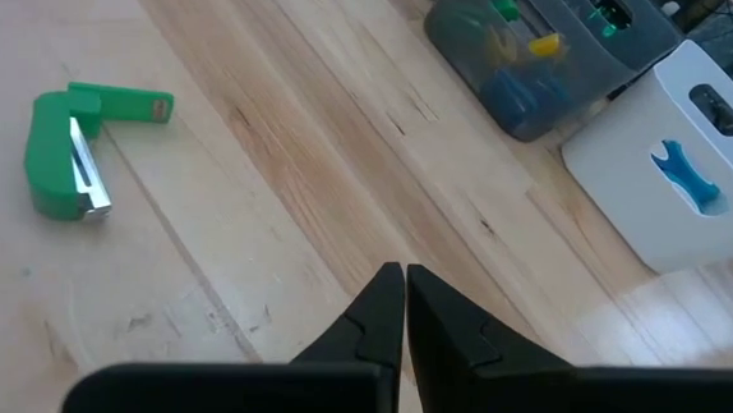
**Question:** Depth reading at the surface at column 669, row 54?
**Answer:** The surface at column 669, row 54 appears at a camera distance of 0.311 m.

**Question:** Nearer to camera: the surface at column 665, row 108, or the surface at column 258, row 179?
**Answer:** Of the surface at column 665, row 108 and the surface at column 258, row 179, the camera is closer to the surface at column 258, row 179.

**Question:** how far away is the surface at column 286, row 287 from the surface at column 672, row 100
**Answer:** Measured in 3D, the distance from the surface at column 672, row 100 to the surface at column 286, row 287 is 0.250 m.

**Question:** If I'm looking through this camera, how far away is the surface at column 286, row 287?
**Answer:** In this image, the depth of the surface at column 286, row 287 is roughly 0.160 m.

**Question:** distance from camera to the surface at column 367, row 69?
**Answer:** The camera sees the surface at column 367, row 69 at a depth of 0.253 m.

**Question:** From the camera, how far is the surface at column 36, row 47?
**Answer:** The surface at column 36, row 47 lies at roughly 0.157 m from the camera.

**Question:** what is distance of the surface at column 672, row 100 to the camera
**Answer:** From where the picture was taken, the surface at column 672, row 100 is about 0.248 m away.

